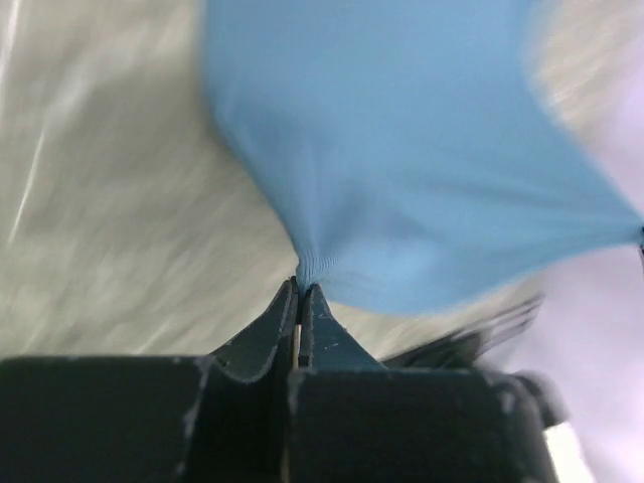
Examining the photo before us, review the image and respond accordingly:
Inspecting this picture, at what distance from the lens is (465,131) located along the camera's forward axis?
380 mm

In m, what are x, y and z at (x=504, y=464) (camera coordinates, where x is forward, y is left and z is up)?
(0.029, -0.014, -0.016)

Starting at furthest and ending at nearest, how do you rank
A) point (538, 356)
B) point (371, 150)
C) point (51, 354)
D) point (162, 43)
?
point (538, 356) → point (371, 150) → point (51, 354) → point (162, 43)

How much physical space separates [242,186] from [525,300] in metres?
0.64

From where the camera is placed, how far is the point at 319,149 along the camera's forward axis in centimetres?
29.3

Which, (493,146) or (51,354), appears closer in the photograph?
(51,354)

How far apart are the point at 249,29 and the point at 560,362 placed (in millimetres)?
774

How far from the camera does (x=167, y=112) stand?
22.7cm

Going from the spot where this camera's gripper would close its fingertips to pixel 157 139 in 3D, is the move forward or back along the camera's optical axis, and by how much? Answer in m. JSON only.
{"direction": "forward", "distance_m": 0.080}

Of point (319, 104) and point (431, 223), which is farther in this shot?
point (431, 223)

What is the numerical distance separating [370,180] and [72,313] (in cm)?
23.0

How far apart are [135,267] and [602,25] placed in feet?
2.05

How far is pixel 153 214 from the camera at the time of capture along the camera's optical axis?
0.24 m

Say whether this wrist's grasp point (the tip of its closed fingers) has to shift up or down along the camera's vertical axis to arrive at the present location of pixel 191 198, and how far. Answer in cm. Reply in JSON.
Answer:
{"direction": "up", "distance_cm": 4.7}

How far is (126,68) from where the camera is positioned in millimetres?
206

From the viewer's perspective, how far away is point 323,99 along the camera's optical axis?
0.930ft

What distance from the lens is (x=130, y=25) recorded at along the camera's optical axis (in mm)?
200

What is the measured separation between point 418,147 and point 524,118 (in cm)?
18.1

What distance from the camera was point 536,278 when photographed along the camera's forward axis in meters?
0.72

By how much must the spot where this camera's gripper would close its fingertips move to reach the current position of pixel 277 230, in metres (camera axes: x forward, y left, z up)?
(0.159, 0.028, 0.028)

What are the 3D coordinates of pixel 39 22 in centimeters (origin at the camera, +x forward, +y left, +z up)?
(17.9, 12.9, 10.2)

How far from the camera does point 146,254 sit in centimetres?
25.1

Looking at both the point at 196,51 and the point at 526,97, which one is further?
the point at 526,97

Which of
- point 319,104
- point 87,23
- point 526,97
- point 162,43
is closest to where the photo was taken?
point 87,23

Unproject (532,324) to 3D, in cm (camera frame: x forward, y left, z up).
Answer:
(76.0, -41.2, -15.6)

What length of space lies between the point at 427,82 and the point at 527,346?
2.091 ft

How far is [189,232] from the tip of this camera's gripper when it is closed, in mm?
143
